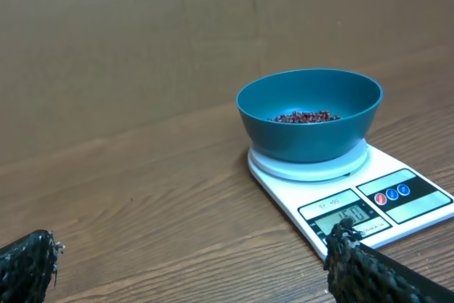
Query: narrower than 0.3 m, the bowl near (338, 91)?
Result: Yes.
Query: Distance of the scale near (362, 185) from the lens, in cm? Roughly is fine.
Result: 31 cm.
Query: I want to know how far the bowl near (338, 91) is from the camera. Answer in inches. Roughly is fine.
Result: 15 in.
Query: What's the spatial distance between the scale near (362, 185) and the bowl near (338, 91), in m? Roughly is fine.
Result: 0.14 m.
